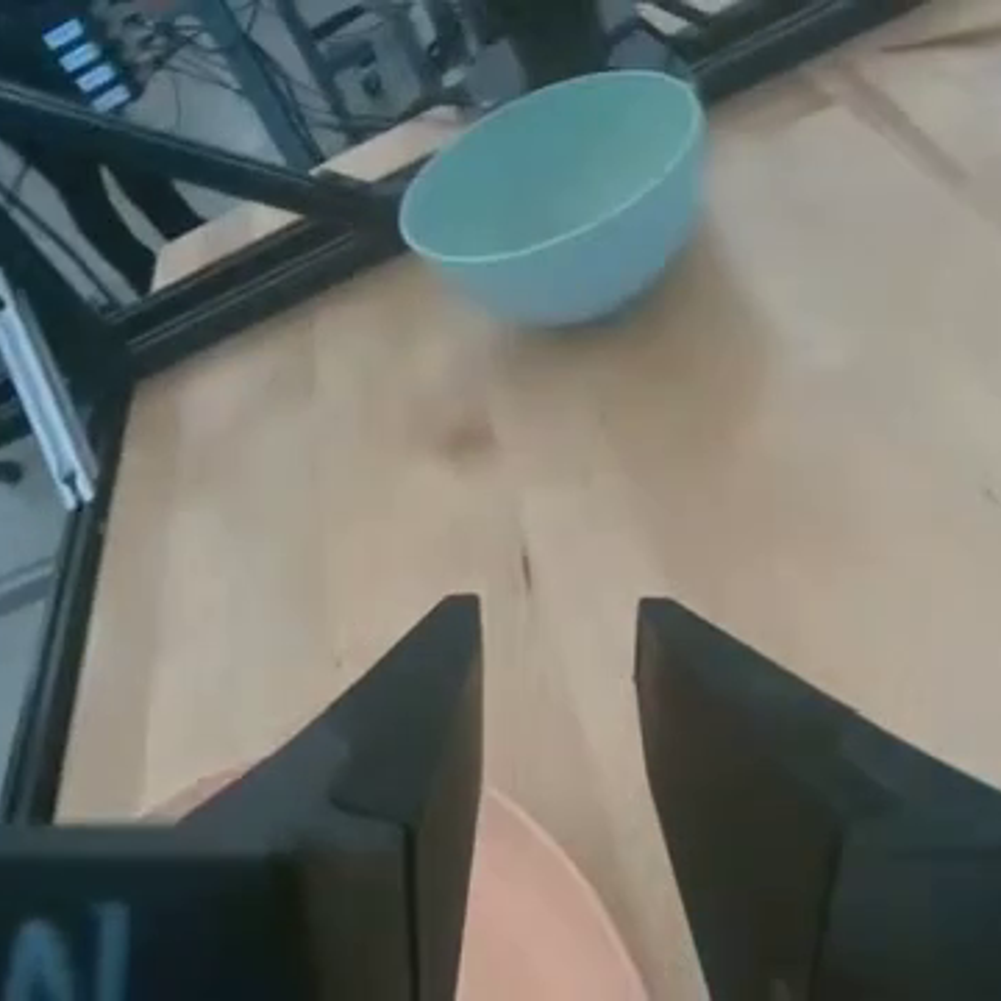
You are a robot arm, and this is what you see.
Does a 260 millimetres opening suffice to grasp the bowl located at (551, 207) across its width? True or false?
true
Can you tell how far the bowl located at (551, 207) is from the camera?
roughly 0.494 metres
